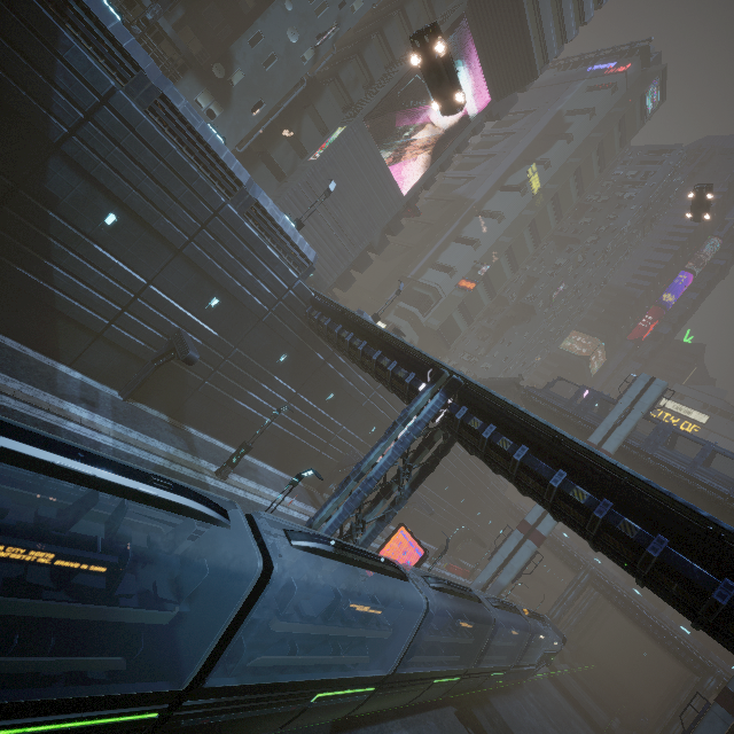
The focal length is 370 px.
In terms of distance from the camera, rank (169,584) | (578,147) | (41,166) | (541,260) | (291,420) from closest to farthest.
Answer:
1. (169,584)
2. (41,166)
3. (291,420)
4. (578,147)
5. (541,260)

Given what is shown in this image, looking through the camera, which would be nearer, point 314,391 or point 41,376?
point 41,376

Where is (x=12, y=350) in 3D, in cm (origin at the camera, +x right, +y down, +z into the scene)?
(-1609, -75, 1664)

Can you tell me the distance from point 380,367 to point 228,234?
37.3 ft

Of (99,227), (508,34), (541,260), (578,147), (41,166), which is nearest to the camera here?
(41,166)

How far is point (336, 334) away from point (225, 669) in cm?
1541

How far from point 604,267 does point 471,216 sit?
32624mm

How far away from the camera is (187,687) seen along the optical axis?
763cm

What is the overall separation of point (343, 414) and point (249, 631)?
67.7 ft

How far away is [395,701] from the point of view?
48.6ft

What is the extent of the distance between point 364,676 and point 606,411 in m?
36.9

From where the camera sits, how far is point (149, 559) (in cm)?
777

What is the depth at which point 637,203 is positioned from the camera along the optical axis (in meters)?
70.8

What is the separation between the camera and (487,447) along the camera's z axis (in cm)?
1312

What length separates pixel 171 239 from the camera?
19062 millimetres

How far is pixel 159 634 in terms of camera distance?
8188 mm

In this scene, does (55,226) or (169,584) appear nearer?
(169,584)

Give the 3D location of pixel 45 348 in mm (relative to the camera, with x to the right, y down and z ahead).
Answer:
(-15984, -940, 18234)

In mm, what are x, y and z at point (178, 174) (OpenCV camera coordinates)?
(-9341, -9512, 18172)

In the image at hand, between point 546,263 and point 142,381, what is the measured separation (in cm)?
7584

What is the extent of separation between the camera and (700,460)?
28.8 m

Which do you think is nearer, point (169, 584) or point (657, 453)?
point (169, 584)

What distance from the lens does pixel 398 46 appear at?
34781 millimetres
